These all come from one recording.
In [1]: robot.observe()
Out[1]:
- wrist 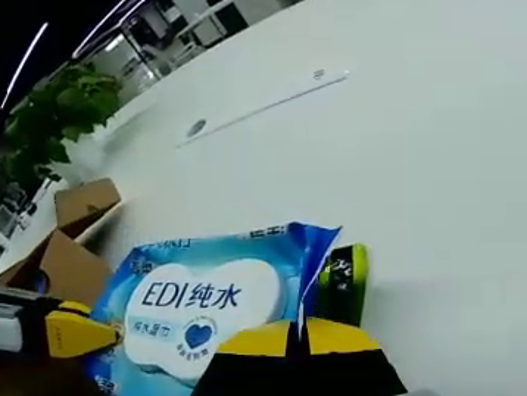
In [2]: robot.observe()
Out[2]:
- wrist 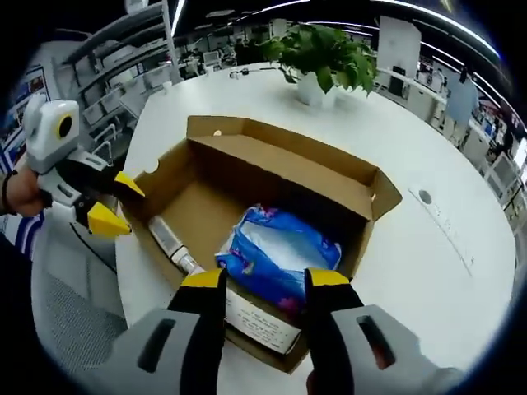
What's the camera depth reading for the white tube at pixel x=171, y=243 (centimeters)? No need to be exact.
20
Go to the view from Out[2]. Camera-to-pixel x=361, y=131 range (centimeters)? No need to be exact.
41
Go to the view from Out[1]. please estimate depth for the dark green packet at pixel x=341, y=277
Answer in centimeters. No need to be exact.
18
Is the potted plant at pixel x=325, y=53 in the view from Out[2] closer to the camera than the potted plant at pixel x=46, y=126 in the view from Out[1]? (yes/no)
yes
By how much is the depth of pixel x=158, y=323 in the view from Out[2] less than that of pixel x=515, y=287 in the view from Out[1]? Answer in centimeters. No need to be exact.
7
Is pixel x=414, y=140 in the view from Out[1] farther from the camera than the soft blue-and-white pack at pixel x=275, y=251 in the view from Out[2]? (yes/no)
yes
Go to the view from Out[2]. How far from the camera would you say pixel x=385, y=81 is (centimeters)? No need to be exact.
256
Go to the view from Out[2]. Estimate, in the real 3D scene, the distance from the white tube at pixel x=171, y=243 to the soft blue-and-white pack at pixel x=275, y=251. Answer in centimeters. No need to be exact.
14
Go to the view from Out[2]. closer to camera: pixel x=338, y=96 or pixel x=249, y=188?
pixel x=249, y=188
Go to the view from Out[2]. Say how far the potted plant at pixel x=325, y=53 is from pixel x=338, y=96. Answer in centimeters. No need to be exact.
31
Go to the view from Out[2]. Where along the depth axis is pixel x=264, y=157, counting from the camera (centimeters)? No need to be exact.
24
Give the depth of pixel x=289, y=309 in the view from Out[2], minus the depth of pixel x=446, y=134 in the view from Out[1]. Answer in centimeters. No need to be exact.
-4
